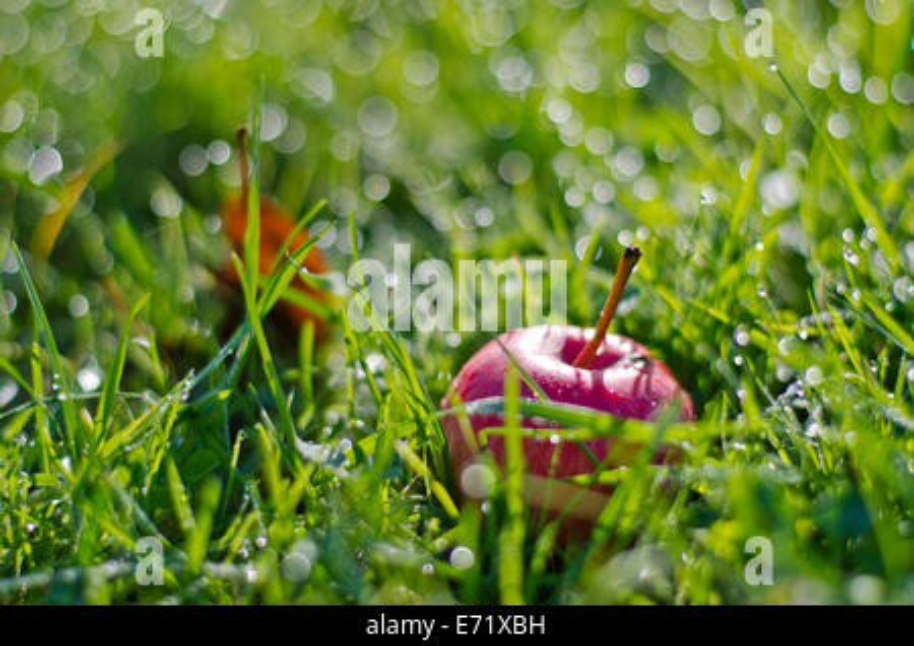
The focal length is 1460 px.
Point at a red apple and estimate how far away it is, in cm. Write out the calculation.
Position in the image: (571, 384)
Edge pixels: (453, 466), (648, 352)
Apparent span = √((648 − 453)² + (466 − 352)²) = 226 px
True span ≈ 5.9 cm
Distance from the camera = focal length × true span / apparent span = 1460 × 5.9 / 226 = 38.1 cm
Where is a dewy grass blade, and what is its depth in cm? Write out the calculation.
Position in the image: (512, 500)
Edge pixels: (510, 604), (512, 368)
Apparent span = √((512 − 510)² + (604 − 368)²) = 236 px
True span ≈ 5.5 cm
Distance from the camera = focal length × true span / apparent span = 1460 × 5.5 / 236 = 34.0 cm
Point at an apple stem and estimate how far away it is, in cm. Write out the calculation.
Position in the image: (610, 307)
Edge pixels: (581, 366), (634, 246)
Apparent span = √((634 − 581)² + (366 − 246)²) = 131 px
True span ≈ 3.4 cm
Distance from the camera = focal length × true span / apparent span = 1460 × 3.4 / 131 = 37.9 cm
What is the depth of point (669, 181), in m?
0.51
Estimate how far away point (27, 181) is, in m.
0.53
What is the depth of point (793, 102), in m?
0.53
